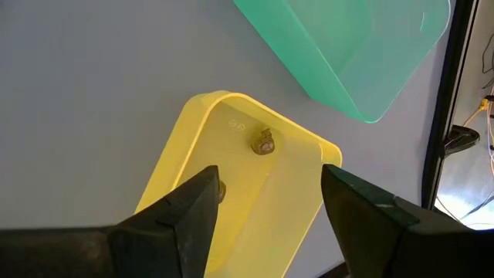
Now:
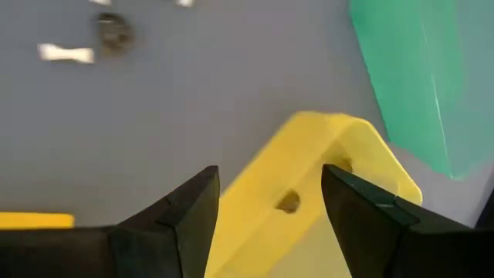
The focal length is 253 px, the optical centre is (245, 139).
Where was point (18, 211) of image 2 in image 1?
out of view
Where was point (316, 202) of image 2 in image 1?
[249, 181]
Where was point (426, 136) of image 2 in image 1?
[329, 85]
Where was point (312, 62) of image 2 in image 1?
[187, 36]
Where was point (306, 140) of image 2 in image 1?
[189, 129]
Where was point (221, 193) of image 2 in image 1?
[136, 203]
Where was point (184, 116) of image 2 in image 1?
[51, 137]
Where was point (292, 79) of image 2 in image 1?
[168, 62]
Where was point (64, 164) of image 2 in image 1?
out of view
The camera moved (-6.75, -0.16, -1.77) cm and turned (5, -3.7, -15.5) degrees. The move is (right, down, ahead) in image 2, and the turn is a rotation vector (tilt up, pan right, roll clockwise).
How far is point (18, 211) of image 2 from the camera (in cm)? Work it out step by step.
Match in image 1: out of view, so can't triangulate
Estimated depth ≈ 17.3 cm
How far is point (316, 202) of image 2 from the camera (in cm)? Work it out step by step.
Match in image 1: (249, 181)
Lens distortion: small
Without the rotation = (249, 181) rotated by (-5, 3.7, 15.5) degrees = (251, 206)
Disparity in x = 251 - 316 = -65 px
Pixels from centre = 251 - 245 = 6 px
Depth = (focal length * move right - pixels from centre * move ahead) / disparity = (253 * (-6.75) - 6 * (-1.77)) / (-65) = (-1707.75 - (-10.62)) / (-65) = -1697.13 / (-65) = 26.1 cm
